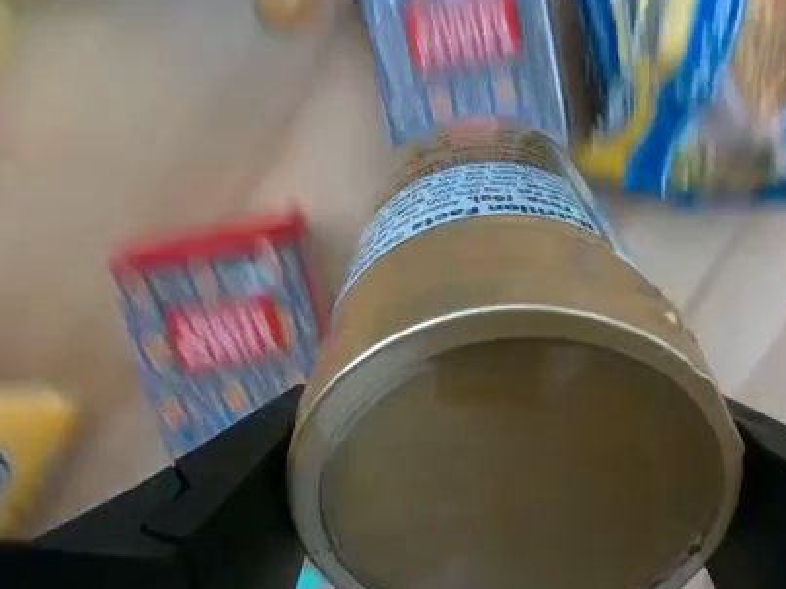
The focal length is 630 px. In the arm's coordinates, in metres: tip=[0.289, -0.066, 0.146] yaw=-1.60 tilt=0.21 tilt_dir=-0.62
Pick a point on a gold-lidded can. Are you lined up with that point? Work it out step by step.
Gold-lidded can: pixel (517, 449)
Where the gripper would land: (500, 409)
Error right in the picture: about -0.004 m
Error up in the picture: about 0.006 m (measured parallel to the ground, though from here the point appears below the landing spot)
Picture right, in the arm's axes = (cos(yaw), sin(yaw)) = (cos(-1.60), sin(-1.60)) = (-0.029, -1.000)
Picture up, in the arm's axes = (-sin(yaw), cos(yaw)) = (1.000, -0.029)
Move = error right * picture right + error up * picture up = -0.004 * (-0.029, -1.000) + 0.006 * (1.000, -0.029) = (0.006, 0.004) m
New position = tip + move = (0.289, -0.066) + (0.006, 0.004) = (0.295, -0.062) m
Distance to move = sqrt(0.006^2 + 0.004^2) = 0.007 m
Lined up (within 0.02 m)? 0.007 < 0.02, so yes
